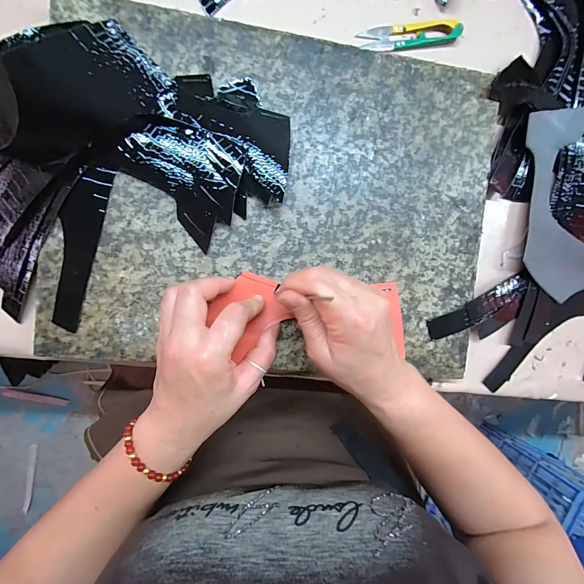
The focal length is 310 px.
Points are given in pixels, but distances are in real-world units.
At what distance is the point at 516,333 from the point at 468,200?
15.9cm

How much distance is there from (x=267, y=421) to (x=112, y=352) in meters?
0.168

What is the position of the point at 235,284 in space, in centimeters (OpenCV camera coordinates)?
(-5.0, -0.7, 27.7)

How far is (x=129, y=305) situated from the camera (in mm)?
272

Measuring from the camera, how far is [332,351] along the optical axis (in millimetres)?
222

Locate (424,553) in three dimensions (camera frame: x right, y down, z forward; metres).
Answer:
(0.083, 0.165, 0.196)

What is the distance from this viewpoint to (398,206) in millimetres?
300

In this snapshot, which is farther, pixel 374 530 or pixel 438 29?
pixel 438 29

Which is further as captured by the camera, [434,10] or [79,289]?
[434,10]

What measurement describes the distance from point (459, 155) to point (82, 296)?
0.368 meters

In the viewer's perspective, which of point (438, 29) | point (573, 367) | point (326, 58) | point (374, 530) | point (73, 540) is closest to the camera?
point (374, 530)

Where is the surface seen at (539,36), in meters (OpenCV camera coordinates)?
(0.254, -0.263, 0.326)

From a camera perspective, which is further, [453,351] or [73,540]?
[453,351]

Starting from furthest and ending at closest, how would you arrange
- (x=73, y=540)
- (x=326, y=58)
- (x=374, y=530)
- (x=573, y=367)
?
(x=573, y=367) → (x=326, y=58) → (x=73, y=540) → (x=374, y=530)

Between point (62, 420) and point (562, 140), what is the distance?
4.350 ft

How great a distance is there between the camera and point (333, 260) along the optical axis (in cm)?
29.5

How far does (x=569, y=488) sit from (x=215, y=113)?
1089 mm

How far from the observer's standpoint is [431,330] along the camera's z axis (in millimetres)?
310

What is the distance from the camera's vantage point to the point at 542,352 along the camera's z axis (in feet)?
1.156

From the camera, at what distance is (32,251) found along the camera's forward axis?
0.850 ft

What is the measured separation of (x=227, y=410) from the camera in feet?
0.812

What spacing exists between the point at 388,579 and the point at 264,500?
92 millimetres

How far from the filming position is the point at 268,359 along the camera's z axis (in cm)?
26.6
